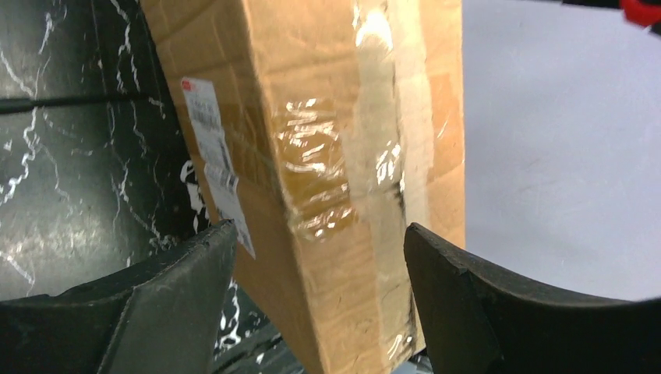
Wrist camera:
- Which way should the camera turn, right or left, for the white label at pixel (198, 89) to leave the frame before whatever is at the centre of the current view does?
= right
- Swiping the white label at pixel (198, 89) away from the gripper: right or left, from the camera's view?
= left
